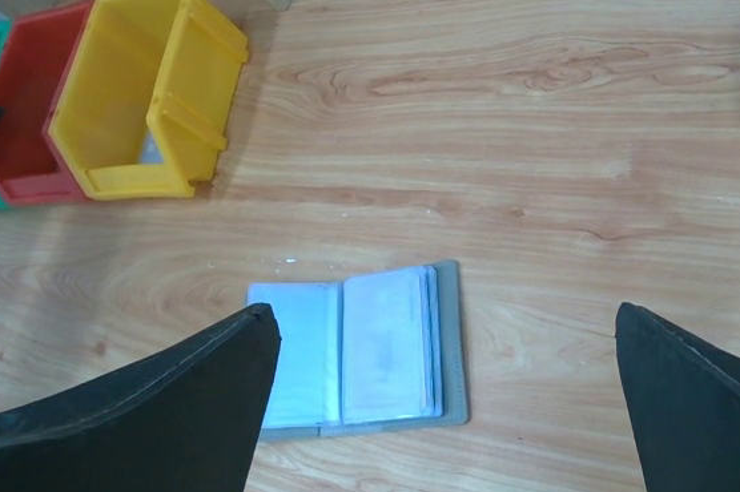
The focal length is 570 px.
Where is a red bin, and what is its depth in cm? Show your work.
Position in the image: (21, 162)
Opposite edges: (31, 203), (39, 12)
Span in pixels = sqrt((39 - 31)^2 + (203 - 12)^2) = 191 px
Real span ≈ 18.4 cm
Depth = focal length * real span / span in pixels = 570 * 18.4 / 191 = 54.9 cm
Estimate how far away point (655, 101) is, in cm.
35.7
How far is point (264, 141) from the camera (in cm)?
48.1
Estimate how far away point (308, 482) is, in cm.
36.8
